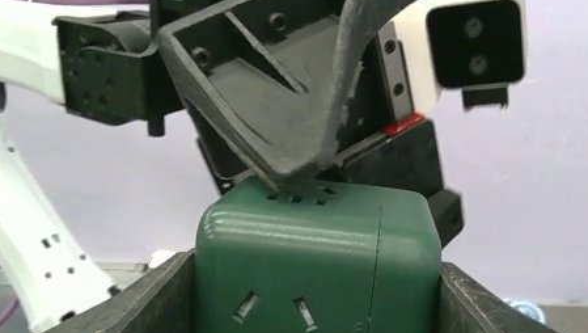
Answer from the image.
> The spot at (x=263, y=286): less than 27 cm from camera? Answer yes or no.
yes
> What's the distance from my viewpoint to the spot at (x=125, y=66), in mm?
roughly 313 mm
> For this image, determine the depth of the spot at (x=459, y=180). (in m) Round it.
roughly 0.77 m
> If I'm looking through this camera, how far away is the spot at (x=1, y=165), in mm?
roughly 477 mm
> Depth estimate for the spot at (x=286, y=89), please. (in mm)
roughly 170 mm
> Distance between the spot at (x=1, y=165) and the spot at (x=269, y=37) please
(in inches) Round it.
roughly 14 in
